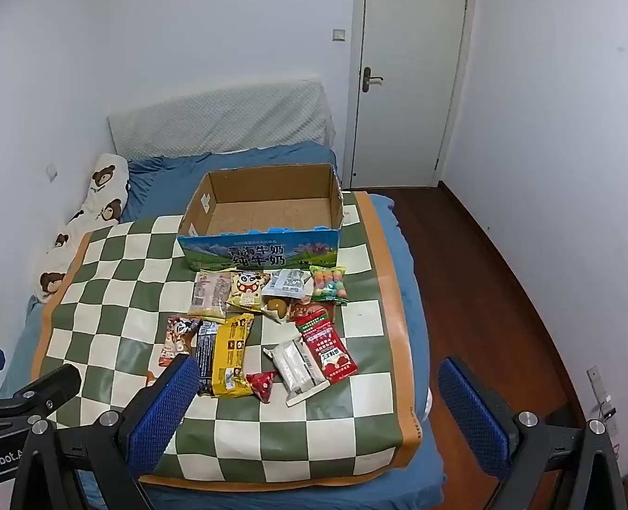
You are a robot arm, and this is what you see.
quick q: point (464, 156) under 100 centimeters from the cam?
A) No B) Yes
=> A
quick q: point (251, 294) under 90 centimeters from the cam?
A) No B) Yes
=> B
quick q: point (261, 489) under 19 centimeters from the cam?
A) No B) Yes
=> A
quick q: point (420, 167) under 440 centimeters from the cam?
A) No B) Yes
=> B
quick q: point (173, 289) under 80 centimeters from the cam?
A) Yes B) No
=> A
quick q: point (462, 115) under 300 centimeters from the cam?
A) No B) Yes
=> B
